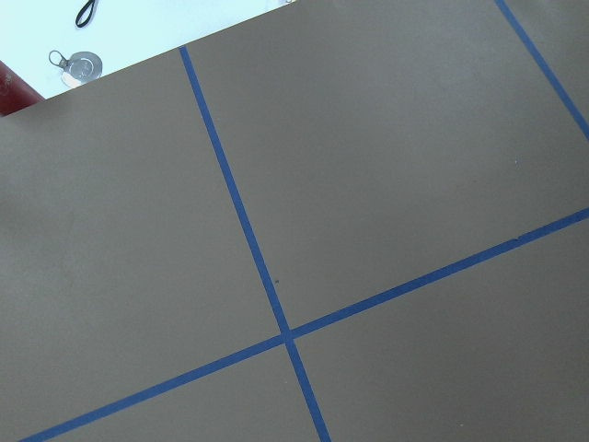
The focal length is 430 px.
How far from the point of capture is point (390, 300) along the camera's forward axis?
0.46 meters

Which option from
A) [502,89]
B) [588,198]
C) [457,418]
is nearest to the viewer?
[457,418]

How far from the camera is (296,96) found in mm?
534

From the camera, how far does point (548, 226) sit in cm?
46.3

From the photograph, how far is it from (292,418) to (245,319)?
111 mm

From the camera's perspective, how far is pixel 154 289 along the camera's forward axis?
485 mm

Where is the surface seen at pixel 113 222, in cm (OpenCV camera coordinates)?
(-21.7, -0.1, 51.1)

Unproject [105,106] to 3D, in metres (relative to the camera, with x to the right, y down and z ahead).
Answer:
(-0.246, -0.152, 0.556)

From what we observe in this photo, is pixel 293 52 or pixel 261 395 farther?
pixel 293 52

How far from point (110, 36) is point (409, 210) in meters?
0.58

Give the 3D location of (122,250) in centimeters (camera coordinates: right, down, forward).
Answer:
(-20.1, 3.2, 50.1)

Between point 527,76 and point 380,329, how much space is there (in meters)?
0.35

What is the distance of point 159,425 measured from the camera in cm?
44.5

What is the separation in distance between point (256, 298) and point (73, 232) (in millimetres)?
239

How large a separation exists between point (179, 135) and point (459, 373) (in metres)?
0.42

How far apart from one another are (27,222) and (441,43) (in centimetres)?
55.9

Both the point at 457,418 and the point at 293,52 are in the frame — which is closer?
the point at 457,418

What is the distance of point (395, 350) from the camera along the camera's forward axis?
0.44 metres

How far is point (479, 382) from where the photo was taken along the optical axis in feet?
1.40

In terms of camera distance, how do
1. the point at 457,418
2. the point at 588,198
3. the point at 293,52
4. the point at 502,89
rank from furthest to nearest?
1. the point at 293,52
2. the point at 502,89
3. the point at 588,198
4. the point at 457,418

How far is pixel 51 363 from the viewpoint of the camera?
0.47m

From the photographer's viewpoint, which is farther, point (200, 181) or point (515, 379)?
point (200, 181)

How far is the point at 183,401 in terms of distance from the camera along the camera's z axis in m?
0.45
